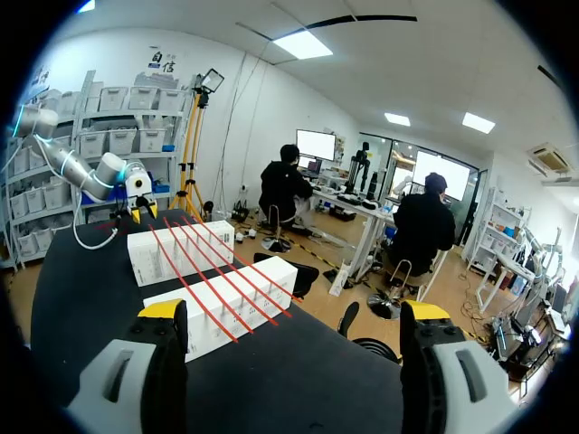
Tell which is farther away: the spot at pixel column 205, row 174 or the spot at pixel column 376, row 249.
Answer: the spot at pixel column 205, row 174
If I'm looking through this camera, how far away is the spot at pixel column 166, row 128? A rough figure will do.
Answer: about 1.4 meters
Which sits in front relative to the camera, the spot at pixel column 248, row 96 or the spot at pixel column 390, row 169?
Answer: the spot at pixel column 248, row 96
